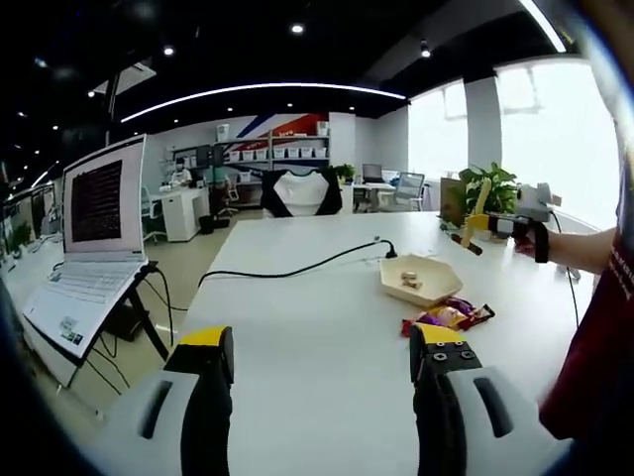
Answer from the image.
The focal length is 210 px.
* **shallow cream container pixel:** <418, 279>
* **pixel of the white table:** <297, 337>
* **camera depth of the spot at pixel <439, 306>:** 36 cm.
